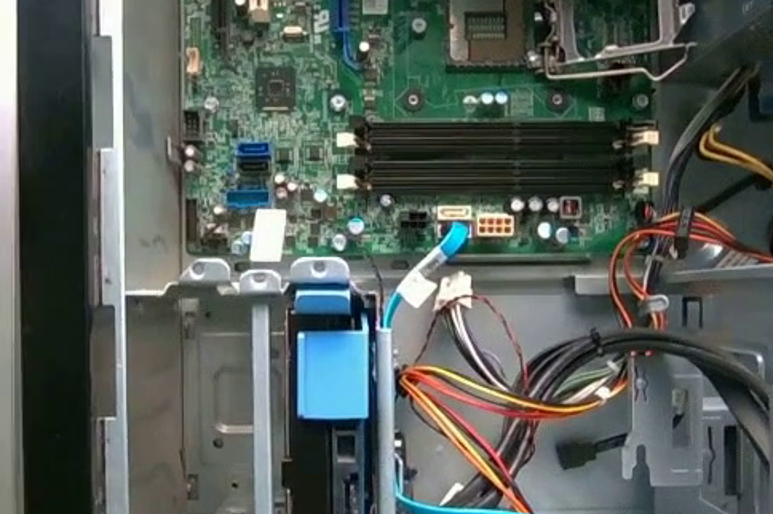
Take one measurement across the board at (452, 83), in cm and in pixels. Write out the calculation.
Real size ≈ 23.9 cm
Endpoints: (182, 83), (646, 83)
Size in the image = 646 − 182 = 464 px
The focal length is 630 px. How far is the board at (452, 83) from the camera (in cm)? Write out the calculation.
Distance from the camera = focal length × real size / size in the image = 630 × 23.9 / 464 = 32.5 cm
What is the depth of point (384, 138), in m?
0.321
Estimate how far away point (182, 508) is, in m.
0.318
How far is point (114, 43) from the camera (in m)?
0.177
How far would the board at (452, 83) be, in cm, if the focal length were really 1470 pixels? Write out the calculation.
Distance from the camera = focal length × real size / size in the image = 1470 × 23.9 / 464 = 75.7 cm
